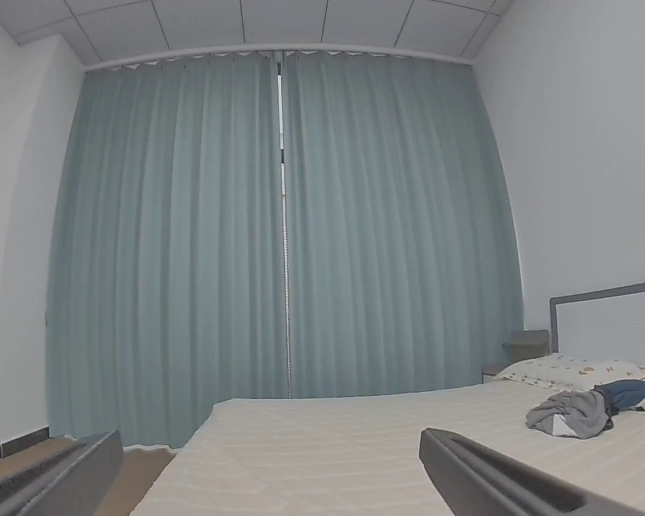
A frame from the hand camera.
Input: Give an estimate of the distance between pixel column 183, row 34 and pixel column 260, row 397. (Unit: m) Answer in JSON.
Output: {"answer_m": 2.627}
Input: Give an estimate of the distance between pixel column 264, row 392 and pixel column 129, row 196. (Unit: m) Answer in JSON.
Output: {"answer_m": 1.554}
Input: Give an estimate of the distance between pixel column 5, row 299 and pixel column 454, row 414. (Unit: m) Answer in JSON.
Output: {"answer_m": 2.360}
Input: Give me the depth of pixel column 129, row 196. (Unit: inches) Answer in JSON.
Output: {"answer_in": 75.7}
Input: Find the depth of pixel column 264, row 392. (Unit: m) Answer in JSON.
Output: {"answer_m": 1.767}
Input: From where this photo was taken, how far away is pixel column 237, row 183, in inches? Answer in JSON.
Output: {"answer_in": 80.4}
